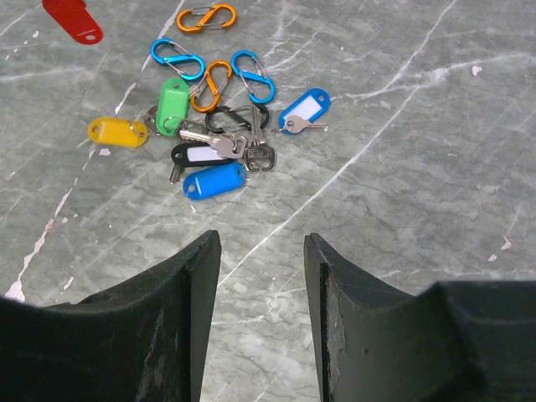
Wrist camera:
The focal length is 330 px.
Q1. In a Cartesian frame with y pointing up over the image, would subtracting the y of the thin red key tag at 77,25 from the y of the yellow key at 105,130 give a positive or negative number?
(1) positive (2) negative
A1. 2

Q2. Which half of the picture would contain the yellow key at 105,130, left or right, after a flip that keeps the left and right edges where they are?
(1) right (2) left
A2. 2

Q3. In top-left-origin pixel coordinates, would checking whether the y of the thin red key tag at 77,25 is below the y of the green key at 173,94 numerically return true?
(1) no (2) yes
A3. 2

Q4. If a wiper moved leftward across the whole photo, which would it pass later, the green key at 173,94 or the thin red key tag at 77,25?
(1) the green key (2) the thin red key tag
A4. 2

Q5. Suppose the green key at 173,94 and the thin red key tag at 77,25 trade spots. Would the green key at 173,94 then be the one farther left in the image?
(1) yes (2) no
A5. 1

